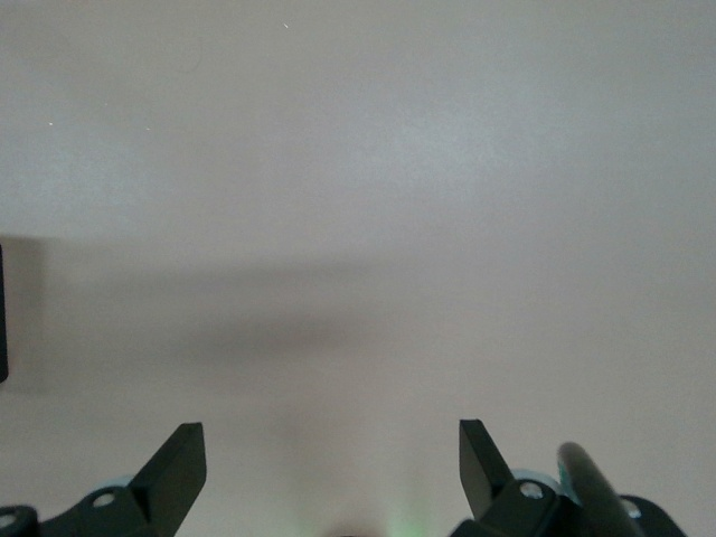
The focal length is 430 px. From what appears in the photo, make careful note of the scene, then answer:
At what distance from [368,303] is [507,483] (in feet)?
1.71

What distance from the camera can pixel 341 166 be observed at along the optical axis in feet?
1.98

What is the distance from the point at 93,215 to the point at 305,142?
1.088 feet

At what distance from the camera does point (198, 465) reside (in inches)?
5.74

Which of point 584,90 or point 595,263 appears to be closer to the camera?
point 584,90

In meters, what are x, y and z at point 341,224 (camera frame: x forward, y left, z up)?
(0.618, 0.027, 0.065)

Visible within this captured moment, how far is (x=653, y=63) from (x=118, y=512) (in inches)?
28.46

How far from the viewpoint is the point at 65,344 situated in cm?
66.4

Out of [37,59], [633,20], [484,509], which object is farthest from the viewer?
[37,59]

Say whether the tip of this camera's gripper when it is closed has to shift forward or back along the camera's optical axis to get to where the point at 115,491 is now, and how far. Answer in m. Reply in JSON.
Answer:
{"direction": "back", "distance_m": 0.058}

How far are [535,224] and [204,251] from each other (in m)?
0.48

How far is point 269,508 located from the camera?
2.288ft

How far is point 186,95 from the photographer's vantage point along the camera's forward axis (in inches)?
23.52

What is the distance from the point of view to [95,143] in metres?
0.61

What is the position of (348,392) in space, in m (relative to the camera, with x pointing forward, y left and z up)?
(0.658, 0.019, -0.185)

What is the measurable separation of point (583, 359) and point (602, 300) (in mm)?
92

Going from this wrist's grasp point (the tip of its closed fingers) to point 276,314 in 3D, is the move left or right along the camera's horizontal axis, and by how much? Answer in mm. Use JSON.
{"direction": "left", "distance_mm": 114}

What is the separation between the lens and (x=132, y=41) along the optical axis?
589 millimetres

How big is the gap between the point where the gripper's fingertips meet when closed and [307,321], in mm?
484

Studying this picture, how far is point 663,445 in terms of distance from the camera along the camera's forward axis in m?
0.66

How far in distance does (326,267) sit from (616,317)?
1.406 feet

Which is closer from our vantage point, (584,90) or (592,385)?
(584,90)

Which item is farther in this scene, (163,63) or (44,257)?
(44,257)

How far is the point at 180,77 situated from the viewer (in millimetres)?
594

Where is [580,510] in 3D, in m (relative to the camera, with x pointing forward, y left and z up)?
(0.108, -0.055, -0.061)

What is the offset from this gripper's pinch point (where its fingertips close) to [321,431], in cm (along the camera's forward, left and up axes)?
(50.8, 5.0, -19.1)

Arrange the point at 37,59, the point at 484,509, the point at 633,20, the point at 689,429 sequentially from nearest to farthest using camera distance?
the point at 484,509 → the point at 633,20 → the point at 37,59 → the point at 689,429
